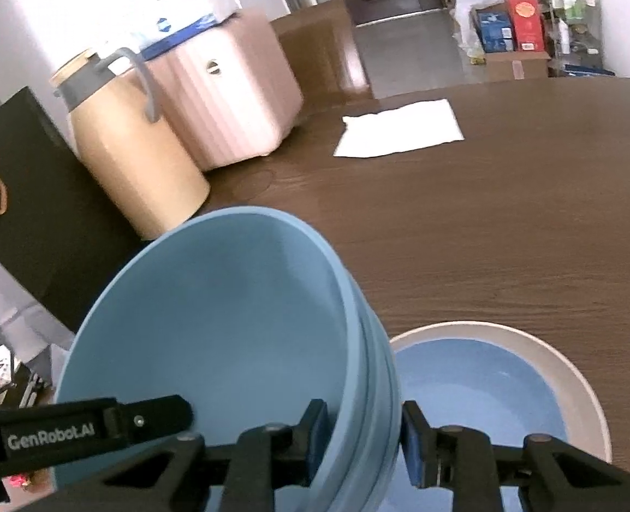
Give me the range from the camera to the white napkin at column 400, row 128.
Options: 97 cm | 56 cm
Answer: 56 cm
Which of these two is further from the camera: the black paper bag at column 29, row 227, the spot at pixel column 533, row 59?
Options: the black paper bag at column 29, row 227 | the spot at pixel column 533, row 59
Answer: the spot at pixel column 533, row 59
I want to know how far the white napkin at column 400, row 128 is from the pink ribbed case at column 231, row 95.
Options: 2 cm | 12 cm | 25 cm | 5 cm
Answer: 25 cm
